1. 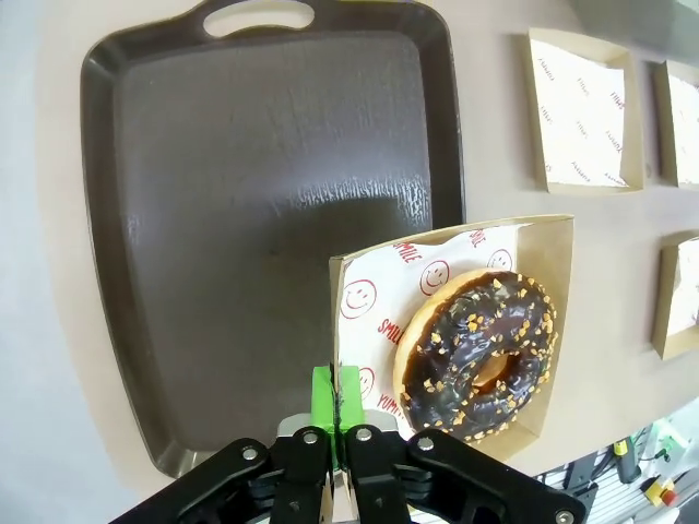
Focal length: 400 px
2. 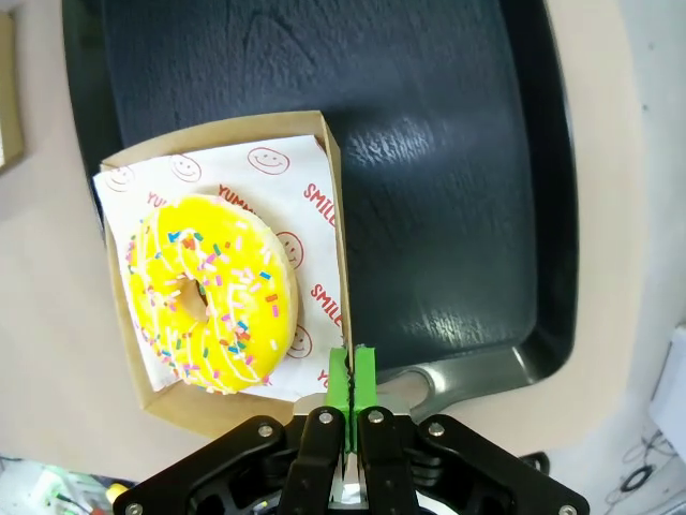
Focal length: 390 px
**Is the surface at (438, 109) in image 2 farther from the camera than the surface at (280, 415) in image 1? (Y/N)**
N

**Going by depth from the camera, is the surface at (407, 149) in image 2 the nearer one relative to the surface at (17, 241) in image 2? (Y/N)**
Y

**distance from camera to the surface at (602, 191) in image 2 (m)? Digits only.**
0.219

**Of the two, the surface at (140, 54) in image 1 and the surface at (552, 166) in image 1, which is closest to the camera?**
surface at (140, 54) in image 1

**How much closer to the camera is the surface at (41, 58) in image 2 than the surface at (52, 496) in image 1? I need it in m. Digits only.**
0.124

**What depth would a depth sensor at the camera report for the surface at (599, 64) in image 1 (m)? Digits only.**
0.306

